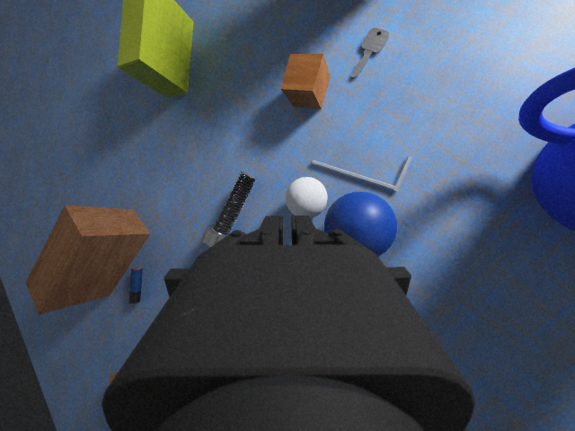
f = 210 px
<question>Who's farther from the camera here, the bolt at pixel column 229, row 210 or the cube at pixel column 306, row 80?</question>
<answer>bolt</answer>
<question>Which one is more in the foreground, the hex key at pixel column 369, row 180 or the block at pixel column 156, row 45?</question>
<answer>hex key</answer>
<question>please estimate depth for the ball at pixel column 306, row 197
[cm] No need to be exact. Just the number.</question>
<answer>19</answer>
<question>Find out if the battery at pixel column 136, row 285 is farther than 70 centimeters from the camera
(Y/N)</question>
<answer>N</answer>
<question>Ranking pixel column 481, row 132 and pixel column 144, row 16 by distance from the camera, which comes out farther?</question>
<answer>pixel column 144, row 16</answer>
